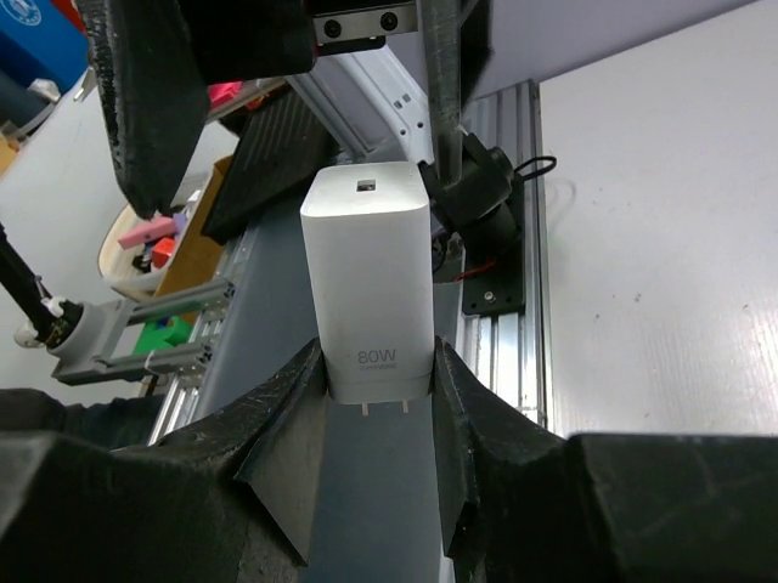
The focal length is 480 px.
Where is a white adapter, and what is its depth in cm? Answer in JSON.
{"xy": [366, 211], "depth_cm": 11.0}
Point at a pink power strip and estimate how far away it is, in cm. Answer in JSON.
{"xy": [161, 227], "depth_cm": 123.0}
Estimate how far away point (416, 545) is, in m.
0.432
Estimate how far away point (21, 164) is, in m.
1.938
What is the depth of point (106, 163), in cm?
193.5
